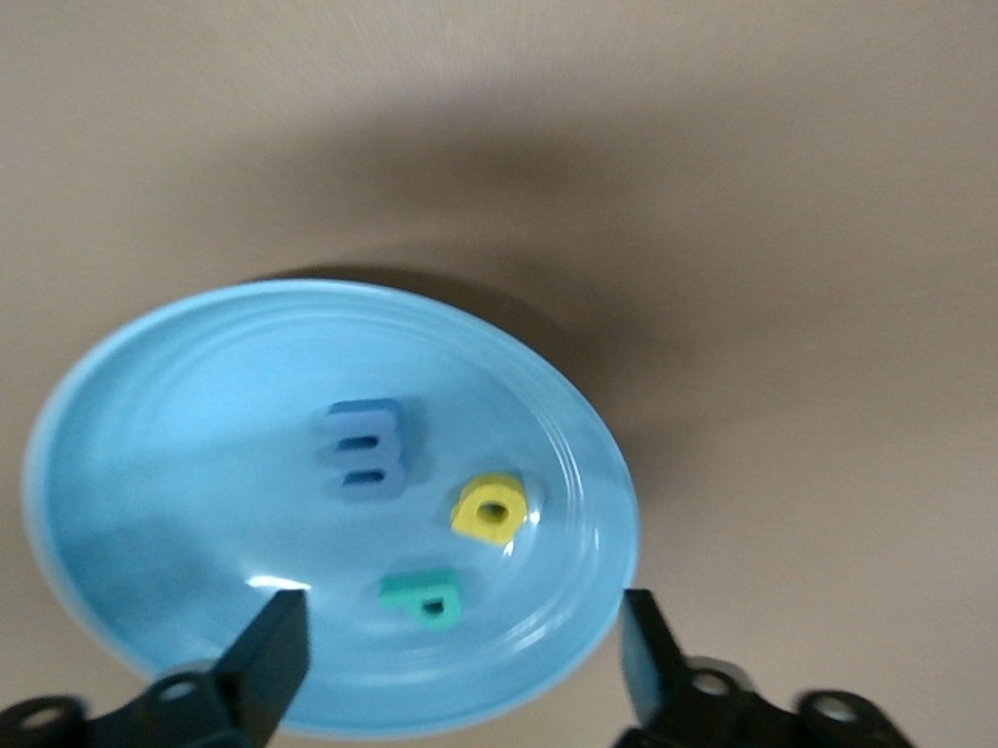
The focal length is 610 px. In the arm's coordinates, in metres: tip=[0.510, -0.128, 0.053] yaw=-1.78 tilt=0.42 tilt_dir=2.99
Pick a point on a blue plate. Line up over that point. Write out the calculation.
Blue plate: pixel (189, 490)
Spot straight below the gripper: (468, 492)
Offset right in the picture: about -0.097 m
Offset up in the picture: about 0.002 m
Picture right, in the arm's axes = (cos(yaw), sin(yaw)) = (cos(-1.78), sin(-1.78)) = (-0.208, -0.978)
Picture up, in the arm's axes = (-sin(yaw), cos(yaw)) = (0.978, -0.208)
Move = offset right * picture right + offset up * picture up = -0.097 * (-0.208, -0.978) + 0.002 * (0.978, -0.208) = (0.022, 0.094) m
Target = tip + move = (0.510, -0.128) + (0.022, 0.094) = (0.532, -0.034) m
Distance to move = sqrt(0.022^2 + 0.094^2) = 0.097 m
Lined up before the move (within 0.02 m)? 0.097 >= 0.02, so no
